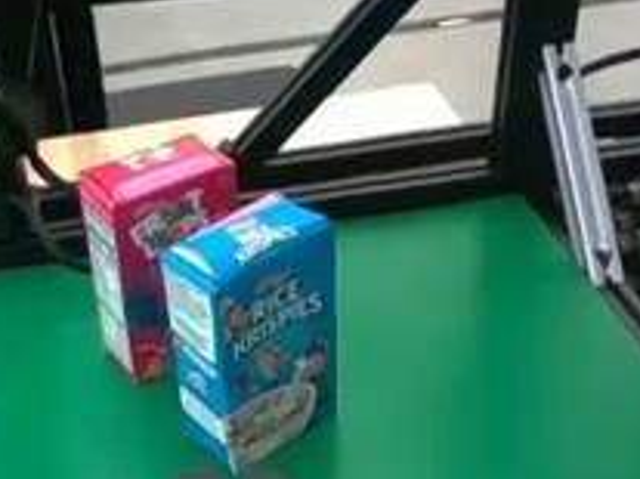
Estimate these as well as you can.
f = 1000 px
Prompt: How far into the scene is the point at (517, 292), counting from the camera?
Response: Its depth is about 25.0 in.

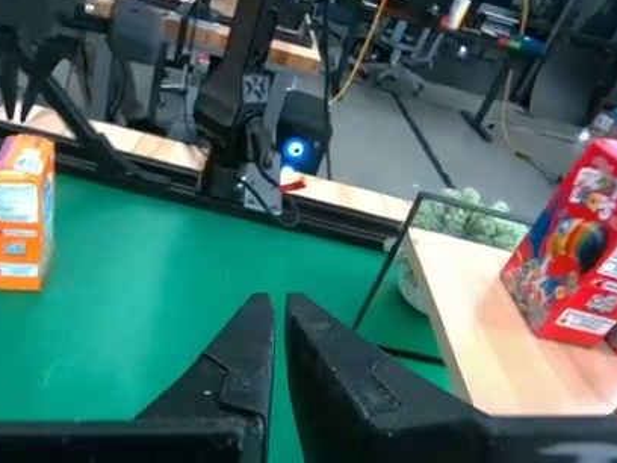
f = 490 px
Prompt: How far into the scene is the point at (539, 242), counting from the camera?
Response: Its depth is about 15.0 in.

